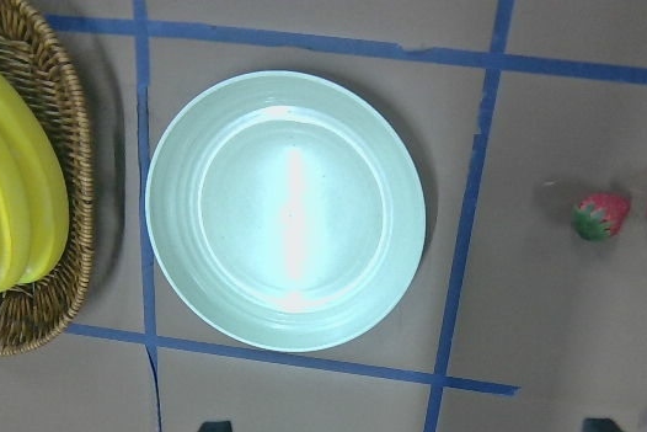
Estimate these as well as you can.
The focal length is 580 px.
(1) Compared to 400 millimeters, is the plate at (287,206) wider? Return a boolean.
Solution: False
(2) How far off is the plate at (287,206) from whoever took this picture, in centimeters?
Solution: 41.3 centimeters.
